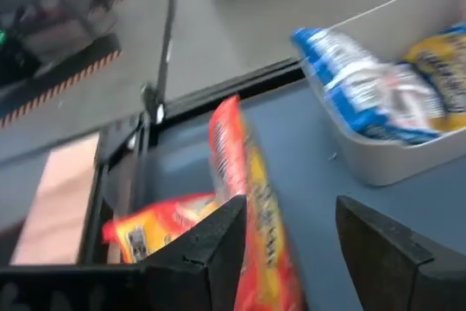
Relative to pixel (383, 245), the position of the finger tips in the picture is higher.
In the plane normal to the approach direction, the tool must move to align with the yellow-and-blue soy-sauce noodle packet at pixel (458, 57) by 6.3 inches right and 2.2 inches up.
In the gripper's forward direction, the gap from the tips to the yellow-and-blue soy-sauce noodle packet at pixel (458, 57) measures 6.5 inches.
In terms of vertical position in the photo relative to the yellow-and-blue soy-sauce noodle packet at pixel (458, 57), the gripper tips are further down.
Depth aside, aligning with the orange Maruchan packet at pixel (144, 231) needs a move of 4.2 inches left and 2.9 inches down.
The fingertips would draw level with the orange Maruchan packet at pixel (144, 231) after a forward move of 3.5 inches.
